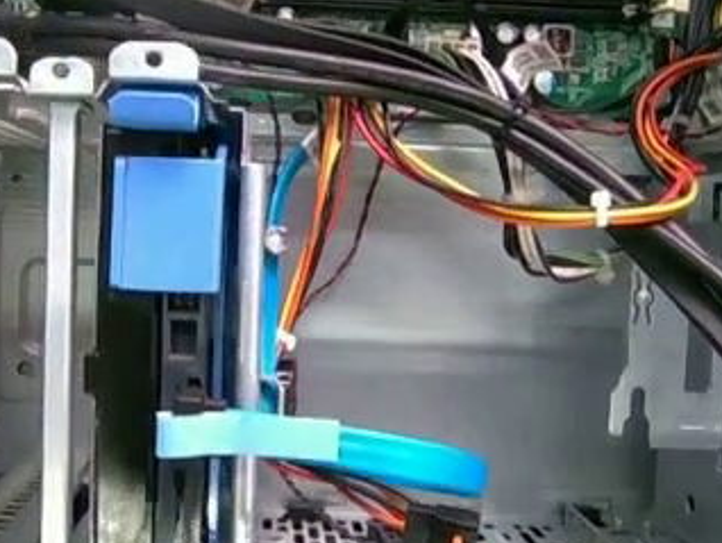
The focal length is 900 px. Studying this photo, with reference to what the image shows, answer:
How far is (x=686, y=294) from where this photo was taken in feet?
0.793

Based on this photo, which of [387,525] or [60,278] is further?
[387,525]

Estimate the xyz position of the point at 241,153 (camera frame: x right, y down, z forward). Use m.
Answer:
(-0.025, -0.025, 0.187)

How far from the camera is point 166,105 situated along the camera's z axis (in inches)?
6.61

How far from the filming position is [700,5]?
322mm

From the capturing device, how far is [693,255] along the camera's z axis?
0.784 feet

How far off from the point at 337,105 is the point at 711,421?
0.153 metres

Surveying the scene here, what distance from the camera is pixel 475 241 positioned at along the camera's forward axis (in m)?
0.343

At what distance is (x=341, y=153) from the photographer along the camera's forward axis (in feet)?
0.849

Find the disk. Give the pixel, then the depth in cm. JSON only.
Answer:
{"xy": [157, 403], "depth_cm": 17.9}

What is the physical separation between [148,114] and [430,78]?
109 mm

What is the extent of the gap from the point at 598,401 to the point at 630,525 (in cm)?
4.7

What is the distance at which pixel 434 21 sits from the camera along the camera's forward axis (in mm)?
314

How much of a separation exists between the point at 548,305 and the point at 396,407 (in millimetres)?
69

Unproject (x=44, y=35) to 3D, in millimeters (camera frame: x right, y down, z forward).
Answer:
(-92, -68, 253)

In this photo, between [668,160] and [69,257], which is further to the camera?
[668,160]

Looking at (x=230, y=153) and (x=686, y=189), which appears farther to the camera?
(x=686, y=189)

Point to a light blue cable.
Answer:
[334,450]

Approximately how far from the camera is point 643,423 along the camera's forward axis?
300 mm
